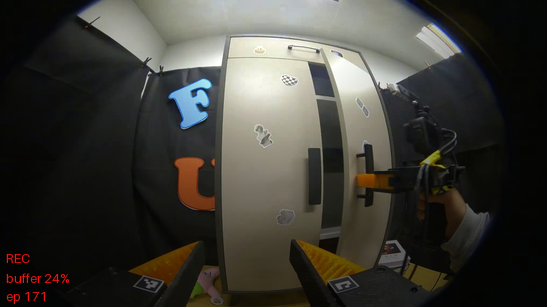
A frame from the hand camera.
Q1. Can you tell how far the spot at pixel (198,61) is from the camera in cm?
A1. 97 centimetres.

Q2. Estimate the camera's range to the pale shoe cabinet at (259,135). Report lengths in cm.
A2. 40 centimetres.

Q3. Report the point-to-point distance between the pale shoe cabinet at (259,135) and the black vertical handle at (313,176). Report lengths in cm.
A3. 17 centimetres.

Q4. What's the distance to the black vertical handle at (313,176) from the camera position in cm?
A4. 37 centimetres.

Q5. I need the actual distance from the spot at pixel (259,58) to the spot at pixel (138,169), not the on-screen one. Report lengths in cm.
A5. 83 centimetres.

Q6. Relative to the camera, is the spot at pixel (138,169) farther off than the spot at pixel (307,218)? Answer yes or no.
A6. Yes.

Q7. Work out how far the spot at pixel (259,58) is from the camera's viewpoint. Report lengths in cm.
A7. 45 centimetres.

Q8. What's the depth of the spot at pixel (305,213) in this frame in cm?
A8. 39 centimetres.

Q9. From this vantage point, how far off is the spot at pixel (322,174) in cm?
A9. 38 centimetres.

